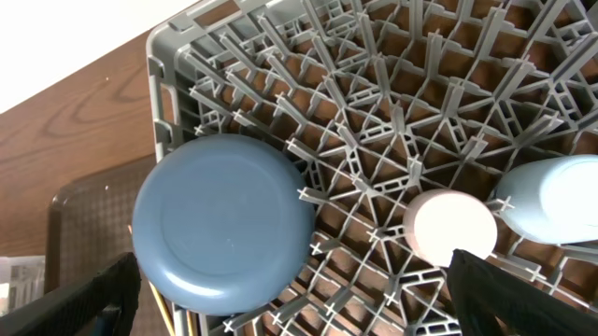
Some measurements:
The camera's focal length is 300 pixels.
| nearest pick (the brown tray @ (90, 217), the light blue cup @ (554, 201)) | The light blue cup. |
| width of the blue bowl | 178 mm. |
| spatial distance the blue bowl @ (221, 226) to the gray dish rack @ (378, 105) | 226 mm. |
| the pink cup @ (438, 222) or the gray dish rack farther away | The gray dish rack. |
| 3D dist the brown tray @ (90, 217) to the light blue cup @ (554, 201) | 615 mm. |
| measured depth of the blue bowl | 293 mm. |
